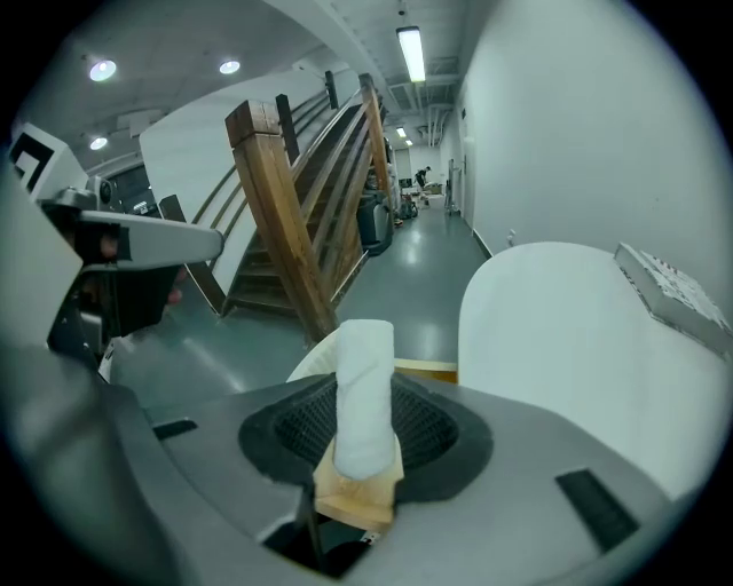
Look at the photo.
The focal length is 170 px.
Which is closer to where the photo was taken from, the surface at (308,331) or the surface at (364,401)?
the surface at (364,401)
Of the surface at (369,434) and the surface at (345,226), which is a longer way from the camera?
the surface at (345,226)
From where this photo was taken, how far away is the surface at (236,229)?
168.4 centimetres
